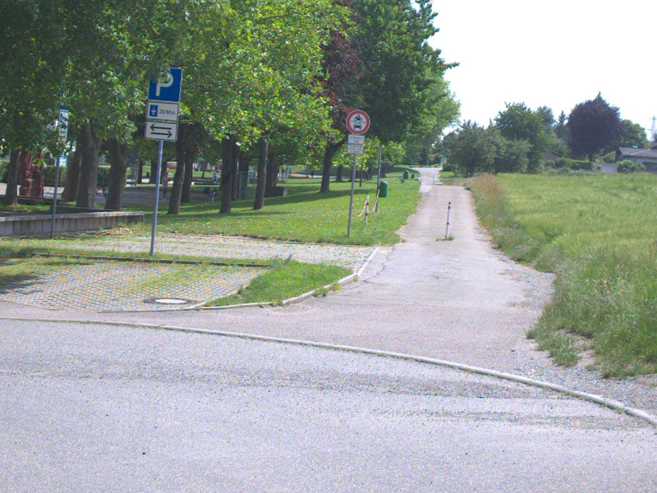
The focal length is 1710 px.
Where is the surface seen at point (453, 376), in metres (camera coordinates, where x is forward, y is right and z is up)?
(15.45, 1.12, -1.16)

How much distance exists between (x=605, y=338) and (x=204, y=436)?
832 centimetres

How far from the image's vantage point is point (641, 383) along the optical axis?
14519 millimetres

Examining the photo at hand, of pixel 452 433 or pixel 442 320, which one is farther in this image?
pixel 442 320

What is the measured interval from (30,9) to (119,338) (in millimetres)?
7096

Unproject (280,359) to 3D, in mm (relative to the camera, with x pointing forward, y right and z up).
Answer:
(16822, -472, -1106)

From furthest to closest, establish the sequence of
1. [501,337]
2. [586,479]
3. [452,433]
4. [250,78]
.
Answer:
1. [250,78]
2. [501,337]
3. [452,433]
4. [586,479]

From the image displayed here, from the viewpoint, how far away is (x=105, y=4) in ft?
80.8

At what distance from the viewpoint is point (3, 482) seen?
935 centimetres

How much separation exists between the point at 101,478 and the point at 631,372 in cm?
659

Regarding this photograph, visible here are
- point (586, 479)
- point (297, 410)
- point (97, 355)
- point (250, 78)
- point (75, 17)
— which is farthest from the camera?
point (250, 78)

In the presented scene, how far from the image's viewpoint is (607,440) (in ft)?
36.9

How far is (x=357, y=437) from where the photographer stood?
11296 mm

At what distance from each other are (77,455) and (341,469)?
1.67m

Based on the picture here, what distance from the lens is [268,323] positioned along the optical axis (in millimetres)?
21025

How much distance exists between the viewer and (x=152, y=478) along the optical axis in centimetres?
962

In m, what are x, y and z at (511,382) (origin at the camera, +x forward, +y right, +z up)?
(15.02, 1.61, -1.18)

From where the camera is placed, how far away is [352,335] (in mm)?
19401

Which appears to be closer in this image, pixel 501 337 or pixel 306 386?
pixel 306 386

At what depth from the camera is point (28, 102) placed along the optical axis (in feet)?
96.9

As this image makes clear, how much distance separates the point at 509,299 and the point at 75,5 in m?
7.86

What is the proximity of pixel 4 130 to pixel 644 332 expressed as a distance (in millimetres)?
16492
